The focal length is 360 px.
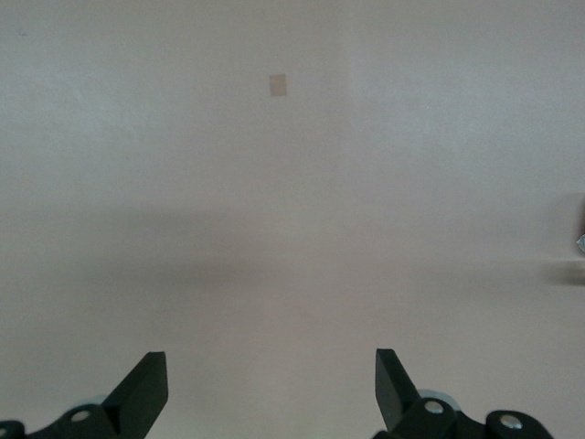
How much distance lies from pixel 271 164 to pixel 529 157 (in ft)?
1.263

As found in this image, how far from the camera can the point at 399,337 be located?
1.897ft

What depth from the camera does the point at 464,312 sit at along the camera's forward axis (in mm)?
568

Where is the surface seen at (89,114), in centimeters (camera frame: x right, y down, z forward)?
(-30.9, -16.3, 52.7)

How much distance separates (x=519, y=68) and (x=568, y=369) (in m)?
0.488

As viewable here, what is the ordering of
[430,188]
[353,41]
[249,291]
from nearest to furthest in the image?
[353,41]
[430,188]
[249,291]

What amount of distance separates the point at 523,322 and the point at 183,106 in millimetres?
631

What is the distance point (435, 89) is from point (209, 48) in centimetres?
33.0

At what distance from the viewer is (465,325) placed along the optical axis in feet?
1.875

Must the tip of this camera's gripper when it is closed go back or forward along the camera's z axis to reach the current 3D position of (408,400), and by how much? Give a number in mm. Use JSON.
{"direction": "back", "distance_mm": 50}

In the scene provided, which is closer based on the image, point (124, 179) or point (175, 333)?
point (124, 179)

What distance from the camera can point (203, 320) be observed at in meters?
0.582

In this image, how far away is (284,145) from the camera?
52.8cm

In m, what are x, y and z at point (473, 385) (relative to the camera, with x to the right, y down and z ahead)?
(0.300, 0.272, 0.590)

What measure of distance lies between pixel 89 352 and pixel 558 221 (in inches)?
31.02

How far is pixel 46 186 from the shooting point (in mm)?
548

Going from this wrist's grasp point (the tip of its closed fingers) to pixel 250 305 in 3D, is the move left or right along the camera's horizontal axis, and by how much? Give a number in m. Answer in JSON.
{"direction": "left", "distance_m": 0.062}

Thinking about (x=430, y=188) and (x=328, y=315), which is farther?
(x=328, y=315)

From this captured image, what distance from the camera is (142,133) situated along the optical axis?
0.530 m

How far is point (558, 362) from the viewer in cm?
57.9

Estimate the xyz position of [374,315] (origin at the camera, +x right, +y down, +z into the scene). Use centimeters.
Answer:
(12.8, 15.0, 57.3)

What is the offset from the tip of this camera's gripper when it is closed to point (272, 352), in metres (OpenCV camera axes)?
(-0.027, 0.153, 0.425)

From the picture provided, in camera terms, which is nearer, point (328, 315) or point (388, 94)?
point (388, 94)

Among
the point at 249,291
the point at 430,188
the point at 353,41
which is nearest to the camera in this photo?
the point at 353,41

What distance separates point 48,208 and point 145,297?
206 millimetres

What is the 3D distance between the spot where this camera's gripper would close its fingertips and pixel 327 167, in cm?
40.0

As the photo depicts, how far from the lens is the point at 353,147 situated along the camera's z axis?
52.6 centimetres
